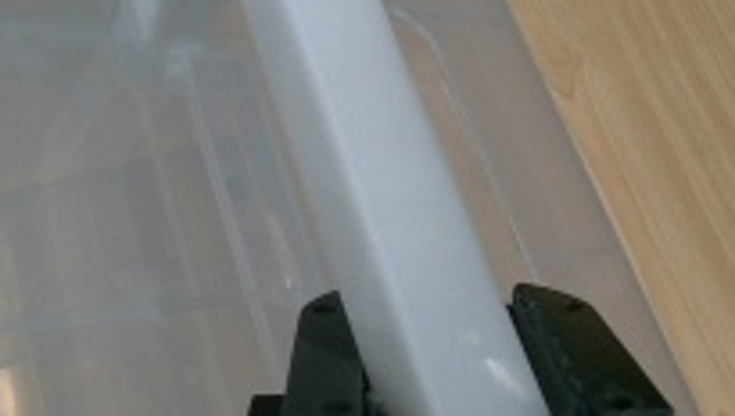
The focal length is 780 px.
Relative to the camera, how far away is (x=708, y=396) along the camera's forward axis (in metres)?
0.345

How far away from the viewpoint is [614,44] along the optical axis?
0.428 meters

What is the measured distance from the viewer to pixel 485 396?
0.082 metres

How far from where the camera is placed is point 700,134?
1.340 ft

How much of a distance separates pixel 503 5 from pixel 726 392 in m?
0.229

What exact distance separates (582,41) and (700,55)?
67 mm

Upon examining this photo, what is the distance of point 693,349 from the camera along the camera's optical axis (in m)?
0.354

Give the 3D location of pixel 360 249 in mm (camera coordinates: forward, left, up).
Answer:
(90, 1, -5)

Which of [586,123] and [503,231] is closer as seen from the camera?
[503,231]

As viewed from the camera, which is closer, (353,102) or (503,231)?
(353,102)

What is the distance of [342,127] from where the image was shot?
9.5cm

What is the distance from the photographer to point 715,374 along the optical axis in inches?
13.78

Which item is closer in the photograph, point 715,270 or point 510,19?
point 715,270

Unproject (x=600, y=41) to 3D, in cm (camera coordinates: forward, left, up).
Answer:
(42.8, -12.5, 8.8)

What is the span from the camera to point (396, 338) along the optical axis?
8.5 cm

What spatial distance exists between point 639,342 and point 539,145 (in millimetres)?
109

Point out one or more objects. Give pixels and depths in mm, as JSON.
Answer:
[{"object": "white handle", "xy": [389, 224], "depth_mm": 90}]

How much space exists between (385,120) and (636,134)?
1.103 feet
